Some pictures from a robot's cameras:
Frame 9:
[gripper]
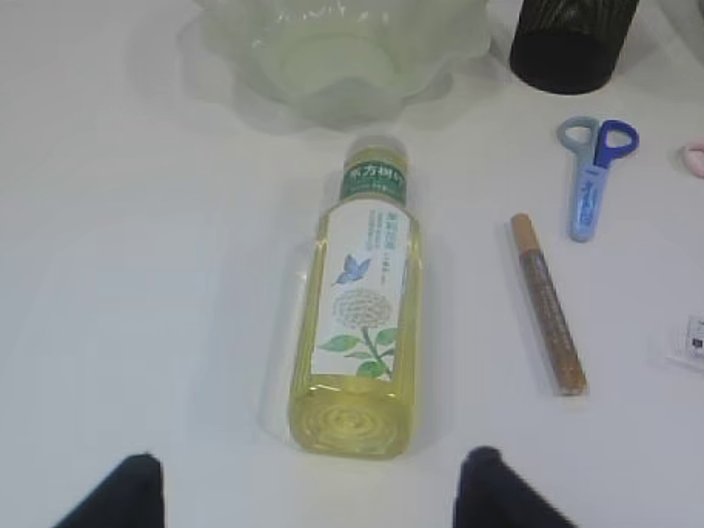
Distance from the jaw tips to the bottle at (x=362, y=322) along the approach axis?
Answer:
approximately 23.4 cm
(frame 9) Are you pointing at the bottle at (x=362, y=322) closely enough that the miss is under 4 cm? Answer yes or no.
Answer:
no
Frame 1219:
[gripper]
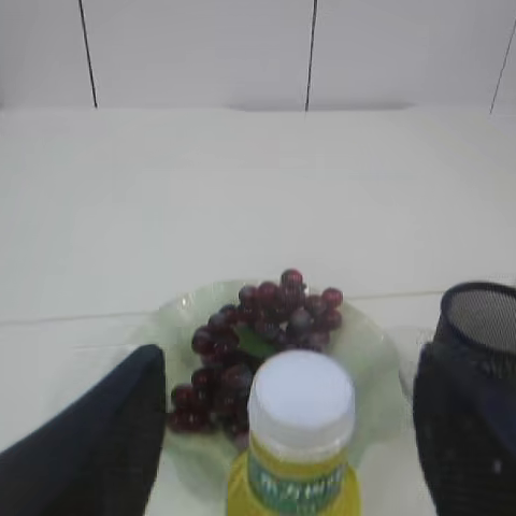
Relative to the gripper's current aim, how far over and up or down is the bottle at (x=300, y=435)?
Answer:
0.5 cm to the right, then 5.9 cm down
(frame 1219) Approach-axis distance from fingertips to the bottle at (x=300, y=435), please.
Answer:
approximately 4.9 cm
